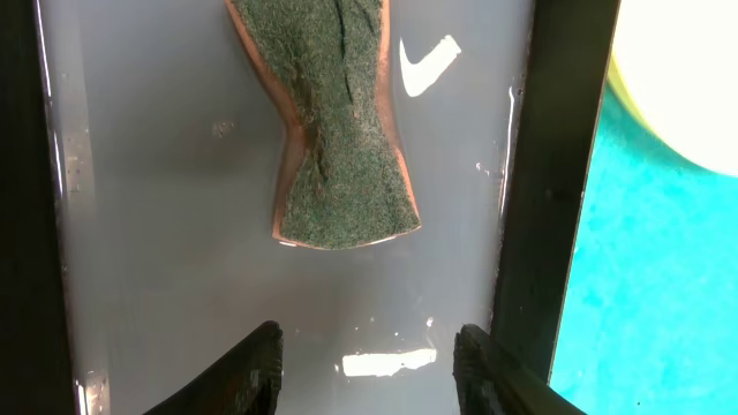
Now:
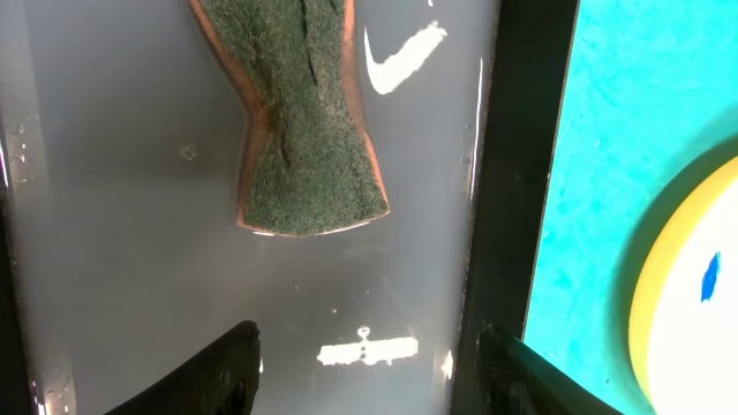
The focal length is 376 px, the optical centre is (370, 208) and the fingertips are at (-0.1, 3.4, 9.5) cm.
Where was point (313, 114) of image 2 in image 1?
[349, 132]
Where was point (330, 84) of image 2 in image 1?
[365, 102]
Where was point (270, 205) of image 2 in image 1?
[306, 219]
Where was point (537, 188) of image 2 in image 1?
[570, 207]
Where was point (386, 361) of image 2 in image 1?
[405, 369]
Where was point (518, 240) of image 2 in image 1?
[549, 257]
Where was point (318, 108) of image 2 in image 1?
[354, 126]
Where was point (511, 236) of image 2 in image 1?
[542, 254]
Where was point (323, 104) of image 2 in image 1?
[358, 121]
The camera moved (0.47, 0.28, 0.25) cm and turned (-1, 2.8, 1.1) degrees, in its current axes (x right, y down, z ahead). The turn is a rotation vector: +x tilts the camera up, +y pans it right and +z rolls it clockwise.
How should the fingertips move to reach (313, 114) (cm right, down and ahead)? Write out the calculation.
Match in image 1: (349, 132)
Lens distortion: small
Without the rotation = (349, 132) rotated by (1, -2.8, -1.1) degrees = (329, 125)
Shift in x = 329 - 313 = 16 px
Pixels from centre = 329 - 370 = -41 px
Depth = (focal length * move right - pixels from centre * move ahead) / shift = (376 * 0.47 - (-41) * 0.25) / 16 = (176.72 - (-10.25)) / 16 = 186.97 / 16 = 11.7 cm
Right of the camera = (x - centre x) * depth / focal length = (313 - 370) * 11.7 / 376 = -1.8 cm
Down from the camera = (y - centre y) * depth / focal length = (114 - 208) * 11.7 / 376 = -2.9 cm
From the fingertips = (right, down, depth) - fingertips = (-1.8, -2.9, 11.7) - (-0.1, 3.4, 9.5) = (-1.7, -6.3, 2.2) cm
Between the fingers? no
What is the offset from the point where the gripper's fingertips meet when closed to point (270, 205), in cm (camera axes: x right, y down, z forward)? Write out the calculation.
Match in image 1: (306, 219)
Lens distortion: small
Without the rotation = (306, 219) rotated by (1, -2.8, -1.1) degrees = (287, 214)
Shift in x = 287 - 270 = 17 px
Pixels from centre = 287 - 370 = -83 px
Depth = (focal length * move right - pixels from centre * move ahead) / shift = (376 * 0.47 - (-83) * 0.25) / 17 = (176.72 - (-20.75)) / 17 = 197.47 / 17 = 11.6 cm
Right of the camera = (x - centre x) * depth / focal length = (270 - 370) * 11.6 / 376 = -3.1 cm
Down from the camera = (y - centre y) * depth / focal length = (205 - 208) * 11.6 / 376 = -0.1 cm
From the fingertips = (right, down, depth) - fingertips = (-3.1, -0.1, 11.6) - (-0.1, 3.4, 9.5) = (-3.0, -3.5, 2.1) cm
Between the fingers? no
